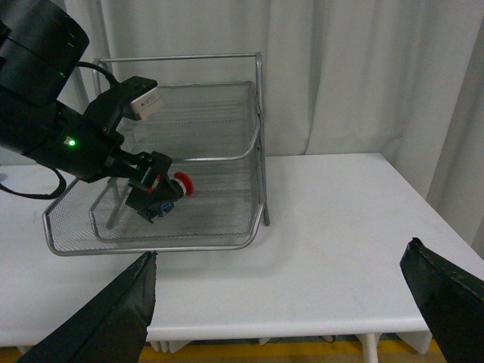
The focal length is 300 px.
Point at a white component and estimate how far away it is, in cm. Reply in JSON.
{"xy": [147, 103], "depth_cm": 29.9}
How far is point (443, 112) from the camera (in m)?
0.646
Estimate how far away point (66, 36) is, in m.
0.232
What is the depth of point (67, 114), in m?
0.264
